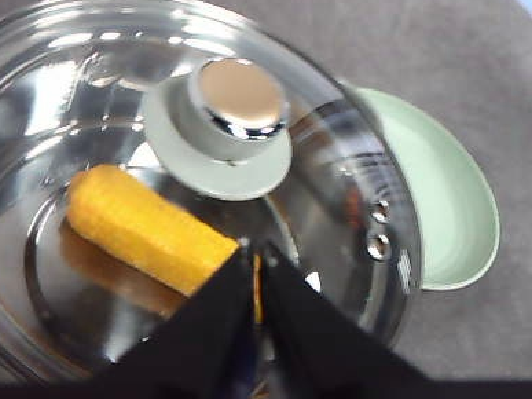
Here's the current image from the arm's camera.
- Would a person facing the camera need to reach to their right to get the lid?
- Yes
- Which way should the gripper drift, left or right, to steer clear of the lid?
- Right
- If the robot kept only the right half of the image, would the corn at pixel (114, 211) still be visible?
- No
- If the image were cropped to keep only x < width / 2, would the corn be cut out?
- No
